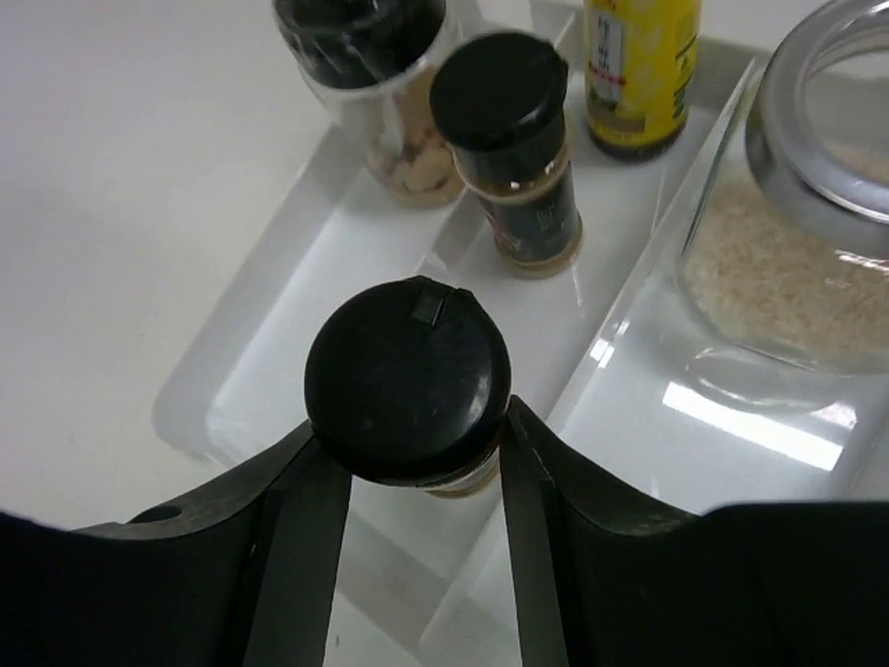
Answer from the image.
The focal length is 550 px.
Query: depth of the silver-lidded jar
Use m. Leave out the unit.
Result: 0.177
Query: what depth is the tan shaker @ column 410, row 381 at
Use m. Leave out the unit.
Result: 0.104
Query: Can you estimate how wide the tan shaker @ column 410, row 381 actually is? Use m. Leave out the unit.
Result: 0.040
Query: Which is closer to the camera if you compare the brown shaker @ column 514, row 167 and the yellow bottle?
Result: brown shaker
